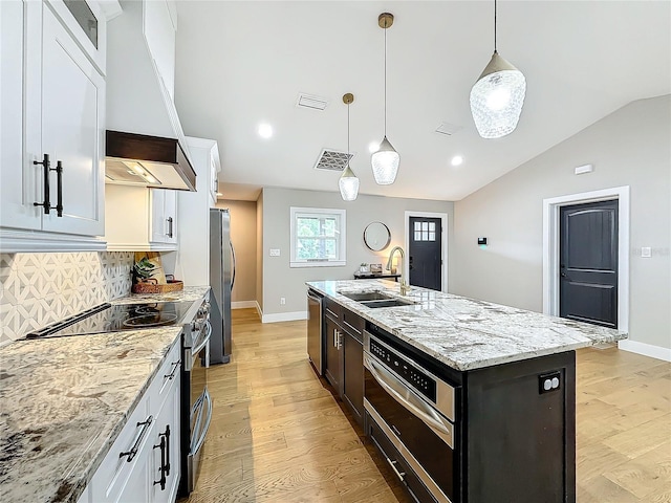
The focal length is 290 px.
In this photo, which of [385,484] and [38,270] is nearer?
[38,270]

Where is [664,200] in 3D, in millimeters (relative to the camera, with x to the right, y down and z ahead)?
(3818, -591, 3387)

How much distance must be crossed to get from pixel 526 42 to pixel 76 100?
360cm

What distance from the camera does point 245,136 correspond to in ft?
12.5

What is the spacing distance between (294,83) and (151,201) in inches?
74.4

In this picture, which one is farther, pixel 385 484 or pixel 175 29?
pixel 175 29

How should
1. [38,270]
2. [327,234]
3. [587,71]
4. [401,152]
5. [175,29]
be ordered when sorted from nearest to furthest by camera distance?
[38,270] < [175,29] < [587,71] < [401,152] < [327,234]

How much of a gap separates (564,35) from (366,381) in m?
3.59

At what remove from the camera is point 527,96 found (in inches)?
140

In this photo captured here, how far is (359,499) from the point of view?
1530 millimetres

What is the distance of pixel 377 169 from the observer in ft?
7.43

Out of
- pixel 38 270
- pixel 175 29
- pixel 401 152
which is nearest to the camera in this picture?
pixel 38 270

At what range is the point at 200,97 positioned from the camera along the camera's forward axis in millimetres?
3156

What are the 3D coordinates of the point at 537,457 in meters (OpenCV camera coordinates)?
(0.85, 0.87, 1.23)

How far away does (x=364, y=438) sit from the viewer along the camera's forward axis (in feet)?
6.61

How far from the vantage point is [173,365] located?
1.37m

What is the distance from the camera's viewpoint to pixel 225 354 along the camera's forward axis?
3.33 m

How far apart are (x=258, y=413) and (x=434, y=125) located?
3.91 m

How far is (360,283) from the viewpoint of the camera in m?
3.12

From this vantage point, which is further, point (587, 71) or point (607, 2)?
point (587, 71)

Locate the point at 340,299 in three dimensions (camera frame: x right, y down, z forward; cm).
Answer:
(4, 37, 227)

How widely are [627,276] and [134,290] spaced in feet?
18.3

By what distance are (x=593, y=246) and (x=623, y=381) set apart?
6.66ft
